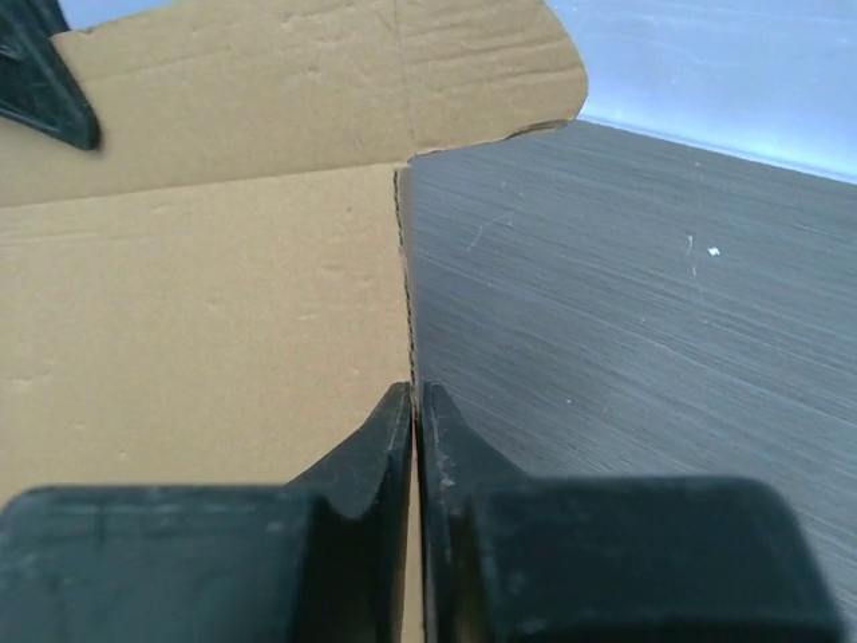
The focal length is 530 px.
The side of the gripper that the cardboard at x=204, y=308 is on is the left.
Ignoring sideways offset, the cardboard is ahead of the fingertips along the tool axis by 2.0 in.
